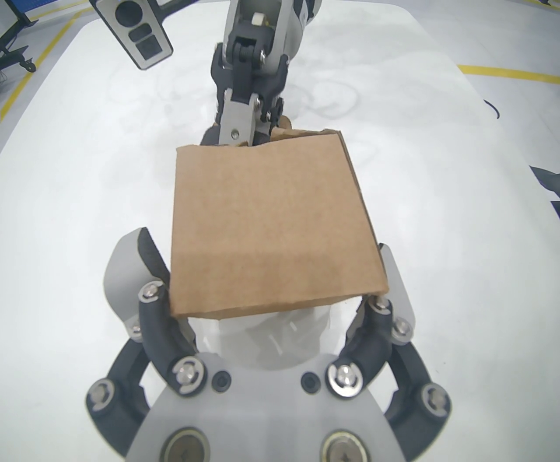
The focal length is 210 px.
[request] From the viewpoint of this shot, is pixel [247, 351] under 30 centimetres away? Yes or no?
[reply] yes
[request] Looking at this photo, what's the depth of pixel [298, 316]?
[reply] 14.4 centimetres
[request] Is distance camera to pixel [302, 58] smaller than 60 centimetres? Yes or no?
[reply] yes
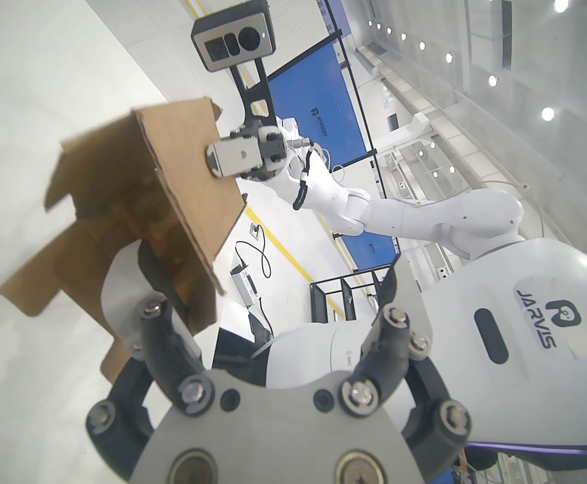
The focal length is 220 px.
[request] From the viewpoint of this shot, is pixel [302, 62] under 100 centimetres away? Yes or no?
[reply] no
[request] Looking at this photo, what's the depth of pixel [303, 304]?
[reply] 232.9 centimetres
[request] Is distance camera to pixel [484, 241] smaller than 95 centimetres? Yes or no?
[reply] yes
